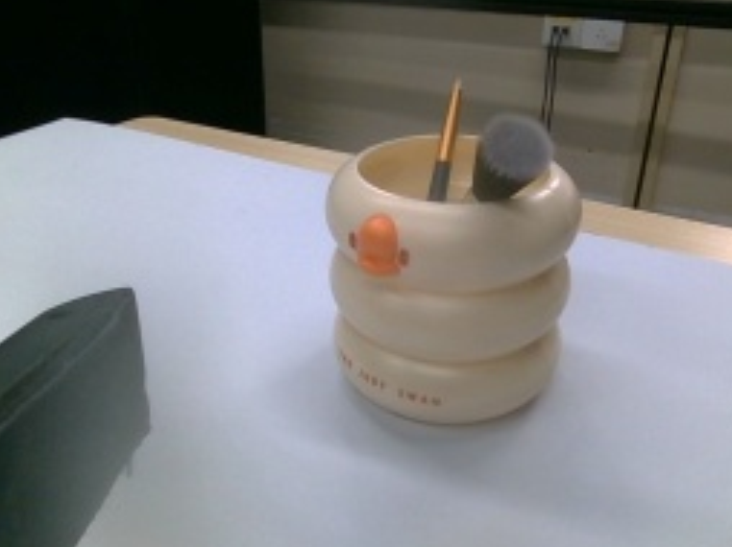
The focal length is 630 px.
* **the makeup brush seen at (x=517, y=142) span across (mm):** 22
